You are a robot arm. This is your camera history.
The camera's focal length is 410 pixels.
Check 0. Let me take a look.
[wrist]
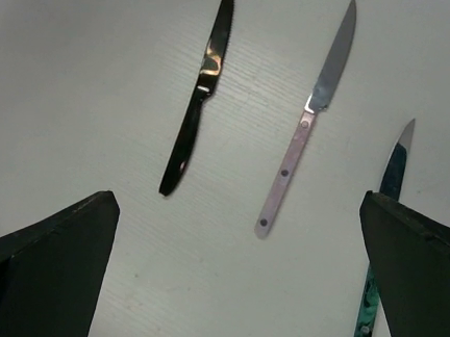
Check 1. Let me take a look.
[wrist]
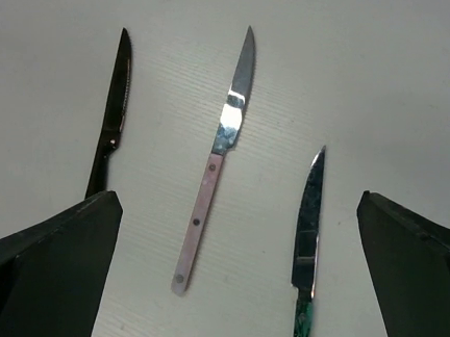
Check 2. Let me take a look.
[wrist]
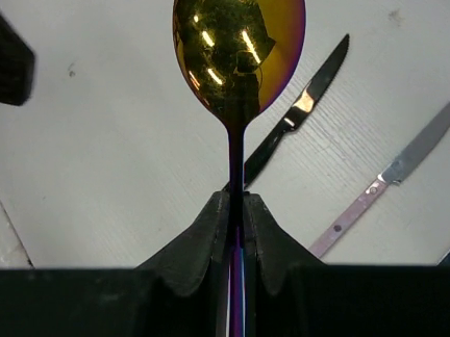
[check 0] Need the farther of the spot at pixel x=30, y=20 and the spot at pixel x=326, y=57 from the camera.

The spot at pixel x=30, y=20 sits farther back.

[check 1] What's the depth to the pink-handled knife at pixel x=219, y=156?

Looks like 34.1 cm.

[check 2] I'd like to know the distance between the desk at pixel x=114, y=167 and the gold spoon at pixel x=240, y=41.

Close to 32.9 cm.

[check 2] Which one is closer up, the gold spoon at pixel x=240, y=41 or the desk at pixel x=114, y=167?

the gold spoon

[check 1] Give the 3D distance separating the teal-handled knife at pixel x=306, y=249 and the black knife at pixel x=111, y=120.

Best guess: 20.1 cm.

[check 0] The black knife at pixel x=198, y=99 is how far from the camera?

Depth: 37.8 cm.

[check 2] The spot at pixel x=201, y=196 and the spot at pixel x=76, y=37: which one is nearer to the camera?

The spot at pixel x=201, y=196, I think.

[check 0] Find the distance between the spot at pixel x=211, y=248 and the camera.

Its depth is about 35.8 cm.

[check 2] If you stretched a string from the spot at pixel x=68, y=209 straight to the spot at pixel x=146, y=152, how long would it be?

The distance is about 9.5 cm.

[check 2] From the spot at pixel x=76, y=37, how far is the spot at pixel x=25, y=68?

Straight line: 43.4 cm.

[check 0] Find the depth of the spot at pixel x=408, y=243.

Estimated at 10.5 cm.

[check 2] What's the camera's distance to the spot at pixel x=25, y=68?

Roughly 8.5 cm.

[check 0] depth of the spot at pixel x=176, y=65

Maybe 39.0 cm.

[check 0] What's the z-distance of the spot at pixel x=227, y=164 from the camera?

Around 36.7 cm.

